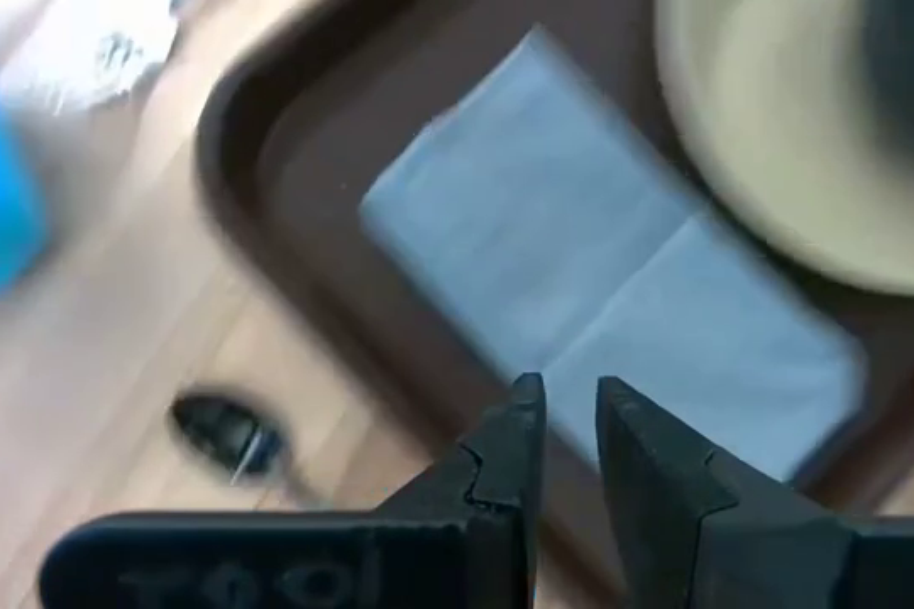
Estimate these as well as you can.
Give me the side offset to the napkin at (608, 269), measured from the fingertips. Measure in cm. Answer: Right by 2.9 centimetres
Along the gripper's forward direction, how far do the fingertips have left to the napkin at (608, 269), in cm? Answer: 16.4 centimetres
